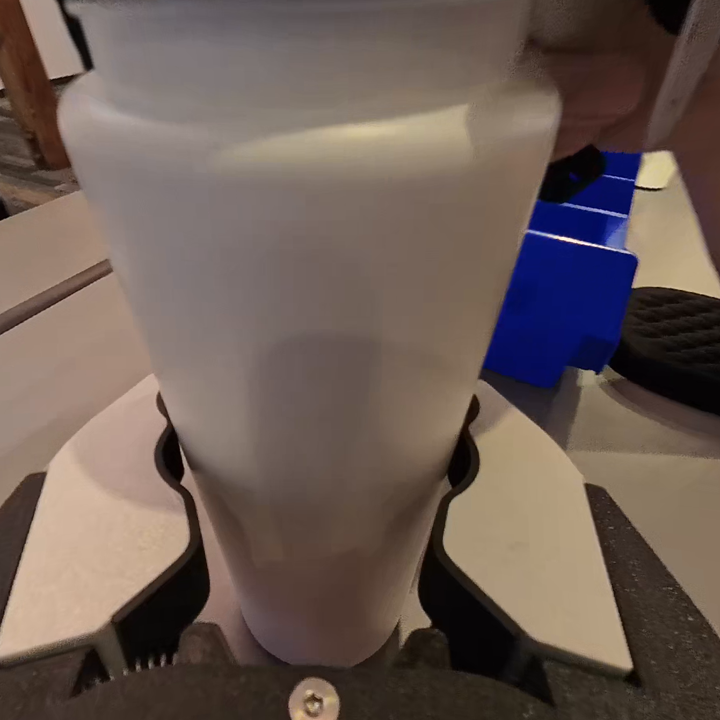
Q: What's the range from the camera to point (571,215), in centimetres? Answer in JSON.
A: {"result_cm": 41.1}
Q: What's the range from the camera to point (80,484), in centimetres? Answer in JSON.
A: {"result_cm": 7.7}
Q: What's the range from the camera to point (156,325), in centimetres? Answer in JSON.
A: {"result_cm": 6.6}
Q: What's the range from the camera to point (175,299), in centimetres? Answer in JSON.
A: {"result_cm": 5.9}
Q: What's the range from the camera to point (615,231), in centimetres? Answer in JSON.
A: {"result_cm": 38.5}
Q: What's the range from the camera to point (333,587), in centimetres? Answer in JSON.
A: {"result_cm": 10.6}
